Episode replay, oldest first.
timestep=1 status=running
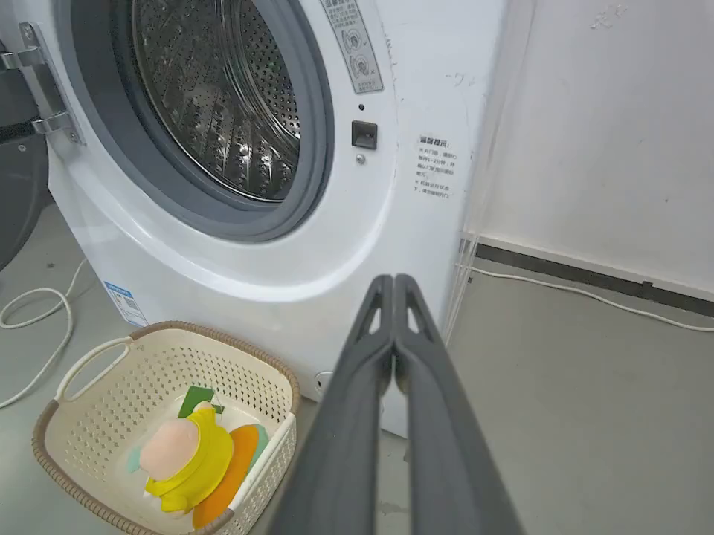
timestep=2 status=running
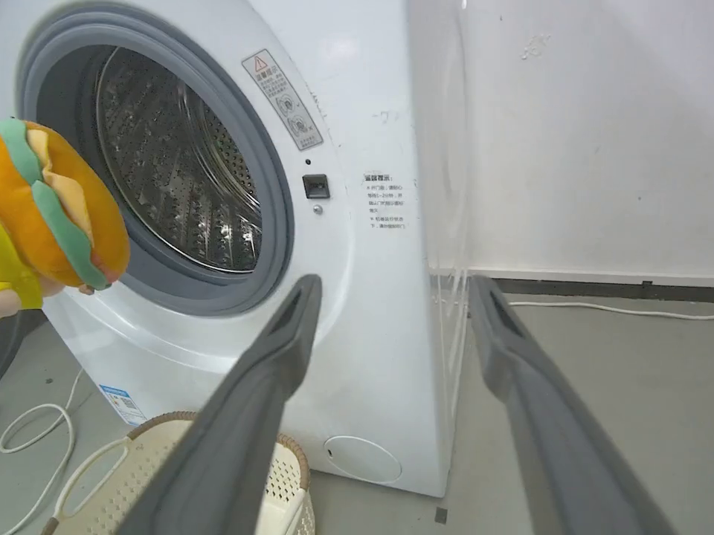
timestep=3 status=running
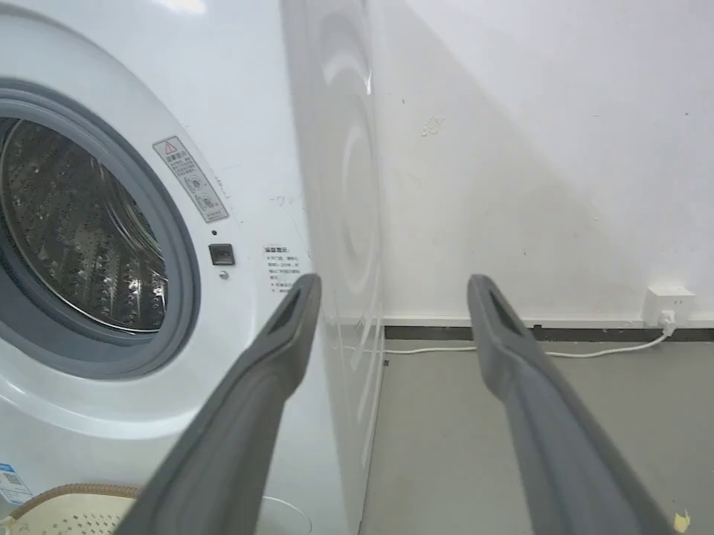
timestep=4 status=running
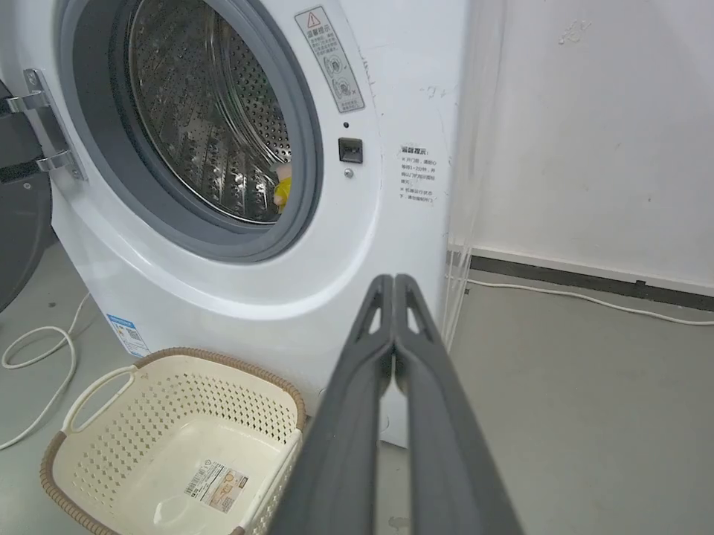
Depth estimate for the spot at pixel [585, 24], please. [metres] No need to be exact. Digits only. 0.59
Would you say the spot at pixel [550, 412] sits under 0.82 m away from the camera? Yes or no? yes
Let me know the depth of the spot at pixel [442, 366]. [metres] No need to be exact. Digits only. 0.08
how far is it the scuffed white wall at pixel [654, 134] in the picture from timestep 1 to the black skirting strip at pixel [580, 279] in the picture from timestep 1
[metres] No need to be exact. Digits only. 0.34
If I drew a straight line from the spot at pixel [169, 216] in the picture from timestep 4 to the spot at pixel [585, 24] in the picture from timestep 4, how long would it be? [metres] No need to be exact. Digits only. 0.74
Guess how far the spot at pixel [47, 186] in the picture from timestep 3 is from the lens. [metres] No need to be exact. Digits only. 0.55
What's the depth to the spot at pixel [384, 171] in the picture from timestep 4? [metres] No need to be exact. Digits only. 0.31
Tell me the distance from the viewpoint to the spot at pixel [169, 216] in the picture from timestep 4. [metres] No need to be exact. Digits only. 0.52
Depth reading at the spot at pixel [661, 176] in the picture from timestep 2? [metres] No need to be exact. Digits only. 0.65
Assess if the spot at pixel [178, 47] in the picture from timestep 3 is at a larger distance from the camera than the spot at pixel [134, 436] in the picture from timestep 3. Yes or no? no
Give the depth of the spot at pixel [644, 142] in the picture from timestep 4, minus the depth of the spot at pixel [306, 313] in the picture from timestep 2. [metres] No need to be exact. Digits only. 0.55
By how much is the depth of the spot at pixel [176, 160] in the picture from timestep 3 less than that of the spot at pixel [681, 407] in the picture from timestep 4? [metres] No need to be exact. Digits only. 0.26
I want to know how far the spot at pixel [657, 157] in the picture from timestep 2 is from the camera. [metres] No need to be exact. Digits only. 0.63
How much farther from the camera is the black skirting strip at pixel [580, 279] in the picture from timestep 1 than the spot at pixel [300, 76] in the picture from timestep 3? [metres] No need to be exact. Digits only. 0.54
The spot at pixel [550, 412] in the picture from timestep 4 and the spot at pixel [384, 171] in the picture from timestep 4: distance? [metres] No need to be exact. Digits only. 0.55
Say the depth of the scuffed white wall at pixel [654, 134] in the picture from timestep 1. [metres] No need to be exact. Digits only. 0.61
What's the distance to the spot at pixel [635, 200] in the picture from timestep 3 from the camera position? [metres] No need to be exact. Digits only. 0.74
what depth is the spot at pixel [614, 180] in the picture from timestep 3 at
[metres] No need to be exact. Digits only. 0.73
